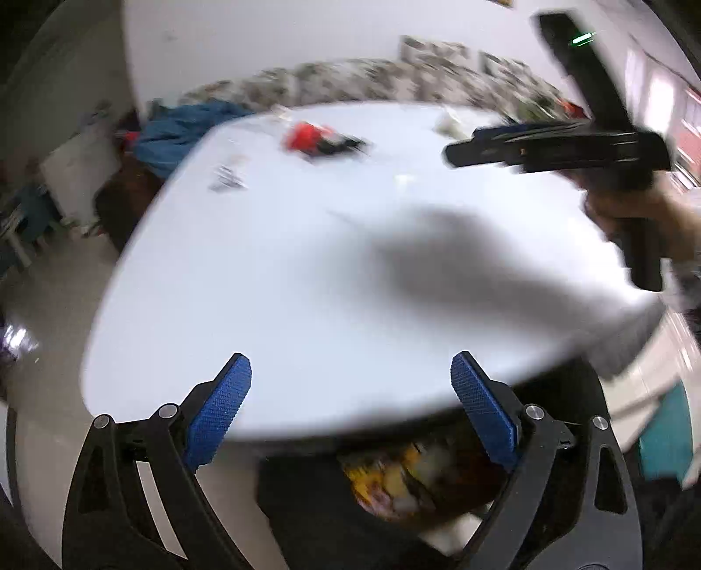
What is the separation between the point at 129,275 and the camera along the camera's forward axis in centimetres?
26.6

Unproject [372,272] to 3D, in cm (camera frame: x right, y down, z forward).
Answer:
(2.0, -1.4, 25.5)

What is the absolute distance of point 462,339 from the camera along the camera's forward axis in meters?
0.205

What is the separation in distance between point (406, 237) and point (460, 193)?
0.135 m

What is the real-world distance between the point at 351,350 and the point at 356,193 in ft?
0.737

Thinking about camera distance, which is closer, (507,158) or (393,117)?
(507,158)

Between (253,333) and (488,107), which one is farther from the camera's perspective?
(488,107)

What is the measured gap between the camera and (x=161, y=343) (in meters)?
0.205

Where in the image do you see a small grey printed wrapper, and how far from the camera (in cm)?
(228, 177), 41.0 cm

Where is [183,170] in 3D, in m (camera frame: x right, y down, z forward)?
(-0.366, -0.253, 0.469)

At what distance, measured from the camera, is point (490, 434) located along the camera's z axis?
70 mm

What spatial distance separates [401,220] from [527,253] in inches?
6.20

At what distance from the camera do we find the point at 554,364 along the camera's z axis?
0.183m

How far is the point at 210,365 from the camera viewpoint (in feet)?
0.638

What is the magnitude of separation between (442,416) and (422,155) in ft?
1.374

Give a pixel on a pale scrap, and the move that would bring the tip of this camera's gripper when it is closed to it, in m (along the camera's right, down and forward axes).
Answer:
(447, 123), offset (0.195, -0.366, 0.327)

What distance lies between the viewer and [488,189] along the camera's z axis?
0.359 metres

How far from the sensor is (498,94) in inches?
56.05

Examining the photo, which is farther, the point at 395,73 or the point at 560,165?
the point at 395,73

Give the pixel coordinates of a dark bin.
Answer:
(314, 503)
